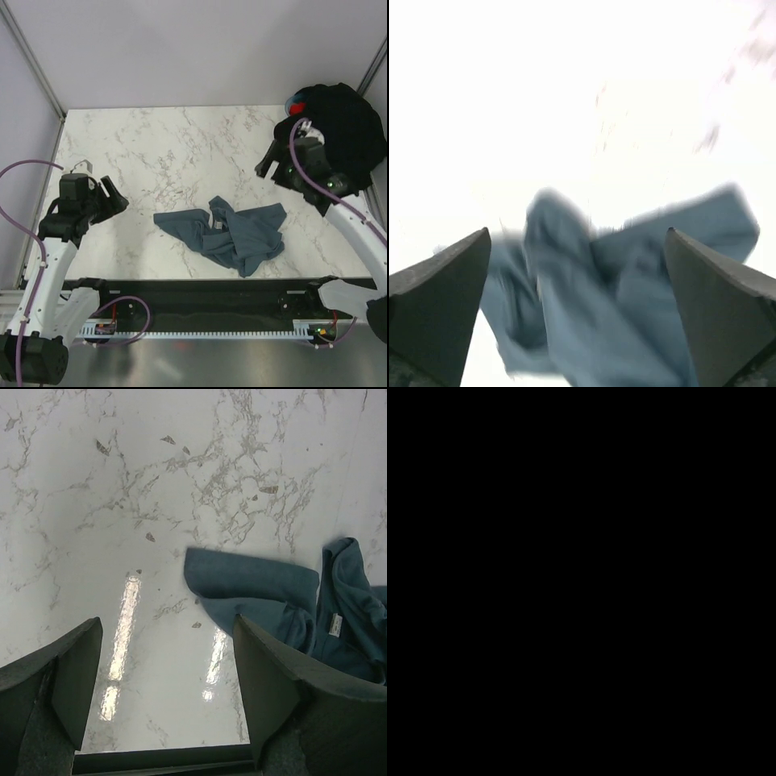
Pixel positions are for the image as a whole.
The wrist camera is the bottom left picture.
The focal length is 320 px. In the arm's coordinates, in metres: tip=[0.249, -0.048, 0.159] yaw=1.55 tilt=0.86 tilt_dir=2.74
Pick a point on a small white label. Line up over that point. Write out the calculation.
Small white label: pixel (333, 623)
Going straight down, the gripper lands at: (101, 589)
Error right in the image ≈ 0.275 m
Error up in the image ≈ -0.053 m
Image right, in the arm's axes = (cos(yaw), sin(yaw)) = (cos(1.55), sin(1.55)) = (0.021, 1.000)
Image up, in the arm's axes = (-sin(yaw), cos(yaw)) = (-1.000, 0.021)
Move = error right × image right + error up × image up = 0.275 × (0.021, 1.000) + (-0.053) × (-1.000, 0.021) = (0.059, 0.274) m
New position = tip + move = (0.249, -0.048) + (0.059, 0.274) = (0.308, 0.226) m
Length of the move = √(0.059² + 0.274²) = 0.280 m
Lined up before the move (within 0.02 m)? 0.280 ≥ 0.02, so no
